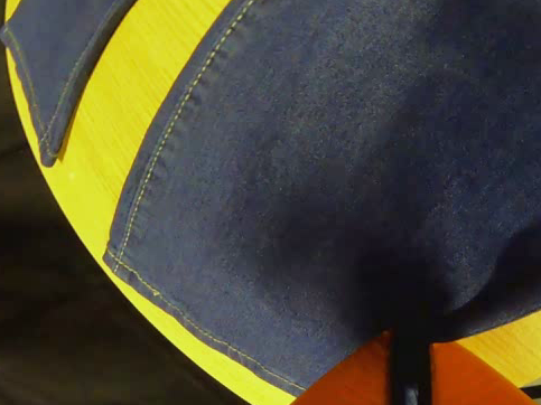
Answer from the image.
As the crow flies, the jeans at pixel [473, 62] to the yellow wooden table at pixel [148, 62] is 13.0 cm.
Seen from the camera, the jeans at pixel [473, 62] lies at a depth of 8.2 cm.
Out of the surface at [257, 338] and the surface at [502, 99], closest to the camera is the surface at [502, 99].
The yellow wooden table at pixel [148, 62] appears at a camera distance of 14.2 cm.
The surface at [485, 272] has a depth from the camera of 9.7 cm.
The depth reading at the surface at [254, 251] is 13.7 cm.
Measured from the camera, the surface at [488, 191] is 9.0 cm away.
